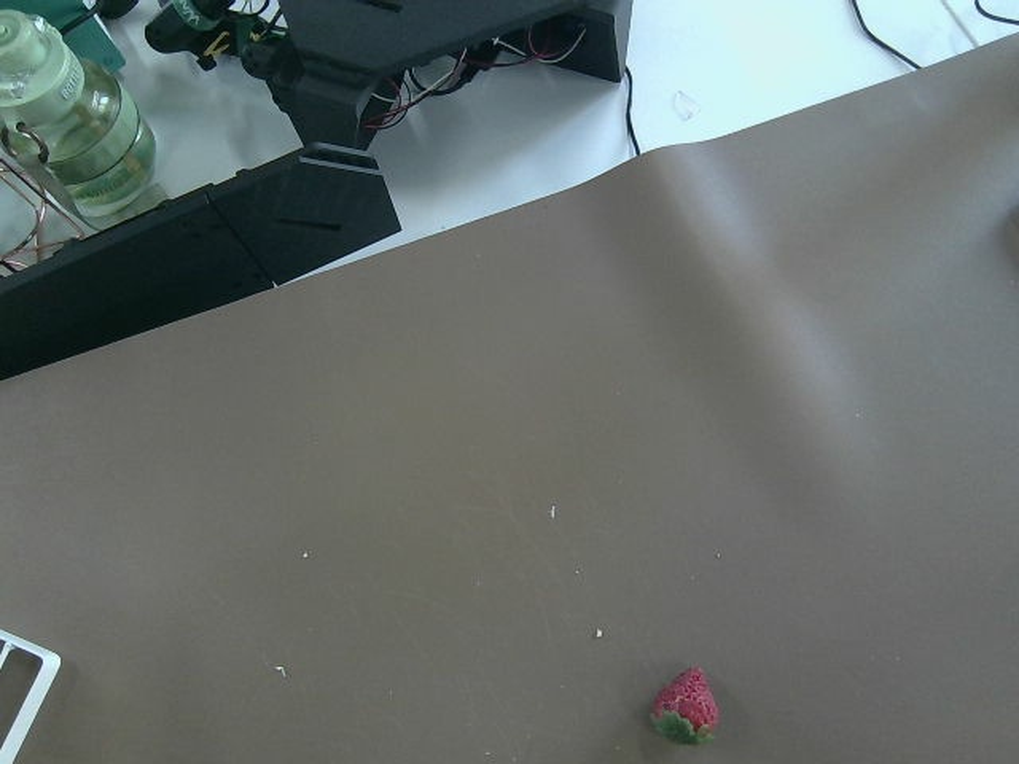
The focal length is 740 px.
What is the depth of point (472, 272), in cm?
48.4
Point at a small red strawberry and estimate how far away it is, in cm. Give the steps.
Position in the image: (685, 712)
Endpoints: (653, 722), (712, 699)
Size in the image = √((712 − 653)² + (722 − 699)²) = 63 px
Real size ≈ 3.2 cm
Depth = focal length × real size / size in the image = 740 × 3.2 / 63 = 37.6 cm
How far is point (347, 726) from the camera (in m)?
0.399
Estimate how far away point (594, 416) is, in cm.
44.8
